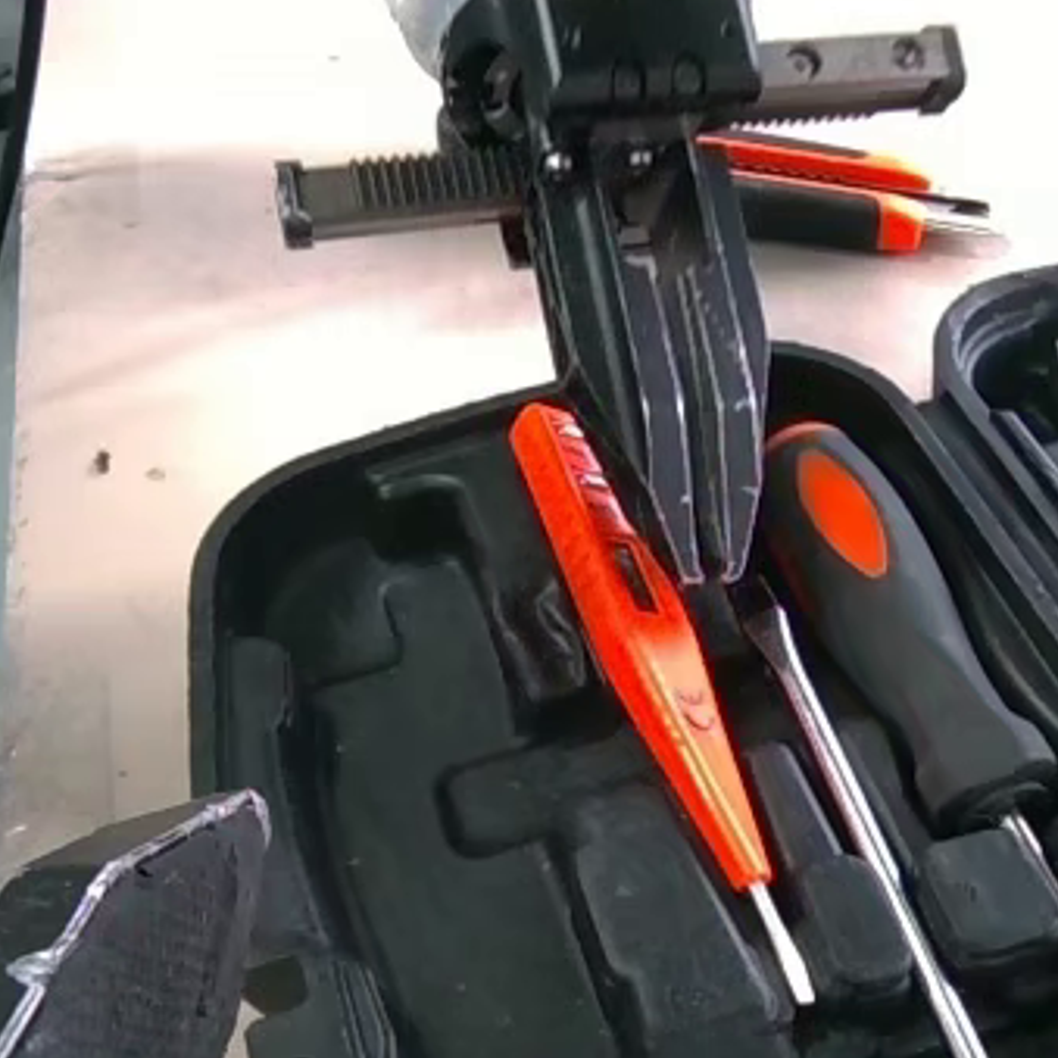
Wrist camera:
Set the gripper width for the slim orange tester screwdriver: how wide is it in mm?
=> roughly 15 mm
What depth does the camera see the slim orange tester screwdriver at in mm?
=> Roughly 194 mm.
